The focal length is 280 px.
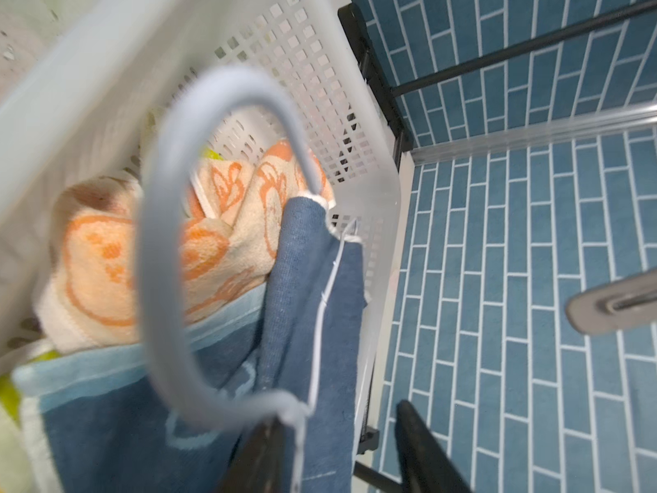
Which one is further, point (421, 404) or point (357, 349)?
point (421, 404)

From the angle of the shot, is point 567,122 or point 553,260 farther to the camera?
point 567,122

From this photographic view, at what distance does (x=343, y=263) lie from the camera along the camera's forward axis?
23.4 centimetres

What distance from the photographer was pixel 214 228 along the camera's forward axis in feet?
0.43

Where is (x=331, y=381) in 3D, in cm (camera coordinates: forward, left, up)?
(19.3, -0.2, -8.9)

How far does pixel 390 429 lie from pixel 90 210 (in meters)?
0.61

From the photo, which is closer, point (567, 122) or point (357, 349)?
point (357, 349)

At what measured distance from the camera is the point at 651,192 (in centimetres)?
49.4

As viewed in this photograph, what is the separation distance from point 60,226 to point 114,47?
7.3 cm

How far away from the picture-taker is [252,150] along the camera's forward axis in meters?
0.27

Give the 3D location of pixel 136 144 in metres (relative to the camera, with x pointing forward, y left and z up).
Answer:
(0.189, 0.128, 0.063)

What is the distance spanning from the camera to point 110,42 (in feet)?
0.31

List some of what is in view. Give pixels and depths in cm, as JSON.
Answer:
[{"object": "orange-cream towel", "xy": [105, 256], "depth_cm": 11.8}]

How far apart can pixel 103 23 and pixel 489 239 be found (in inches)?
26.57

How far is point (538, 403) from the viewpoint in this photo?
1.512ft

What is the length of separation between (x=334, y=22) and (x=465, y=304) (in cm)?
54.3

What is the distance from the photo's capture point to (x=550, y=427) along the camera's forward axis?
0.44m

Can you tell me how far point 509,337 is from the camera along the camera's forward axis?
518 mm
